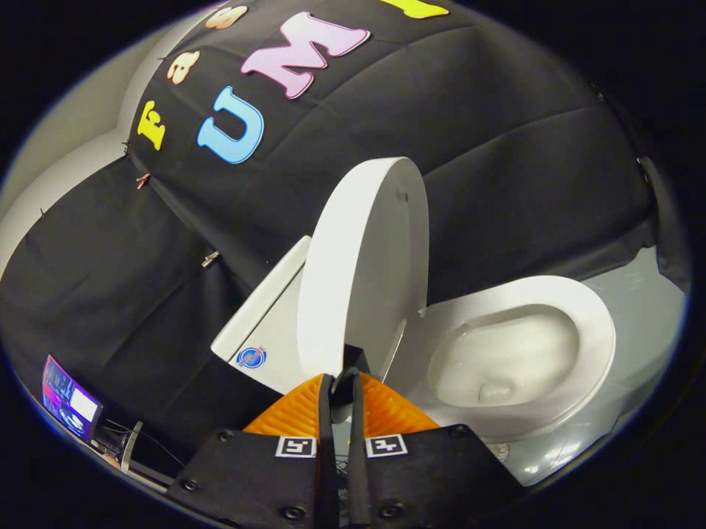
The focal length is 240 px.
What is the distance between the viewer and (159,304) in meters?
0.82

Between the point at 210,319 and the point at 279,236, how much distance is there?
544 millimetres

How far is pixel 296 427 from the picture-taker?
73 millimetres

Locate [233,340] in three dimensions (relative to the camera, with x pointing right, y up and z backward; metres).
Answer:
(-0.209, -0.152, -0.366)

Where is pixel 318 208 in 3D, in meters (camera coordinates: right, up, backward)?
(-0.114, 0.219, -0.790)

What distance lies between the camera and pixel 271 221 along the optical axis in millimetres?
913

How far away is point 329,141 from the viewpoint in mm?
609

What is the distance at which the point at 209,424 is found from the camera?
70.5cm

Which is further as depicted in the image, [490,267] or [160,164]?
[160,164]

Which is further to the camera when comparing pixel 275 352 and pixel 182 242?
pixel 182 242

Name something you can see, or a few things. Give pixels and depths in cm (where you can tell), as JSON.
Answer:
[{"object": "toilet lid", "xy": [361, 264]}, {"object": "single tank", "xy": [262, 323], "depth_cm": 40.1}]

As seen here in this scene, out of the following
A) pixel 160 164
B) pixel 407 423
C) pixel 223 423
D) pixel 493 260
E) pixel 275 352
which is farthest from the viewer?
pixel 160 164

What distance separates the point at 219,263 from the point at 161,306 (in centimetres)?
38.7

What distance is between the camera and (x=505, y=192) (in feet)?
1.71

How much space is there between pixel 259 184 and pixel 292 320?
2.107 ft

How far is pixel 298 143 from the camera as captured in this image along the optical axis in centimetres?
64.2

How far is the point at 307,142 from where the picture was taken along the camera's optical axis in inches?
24.92

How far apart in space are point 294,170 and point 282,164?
2.08 inches
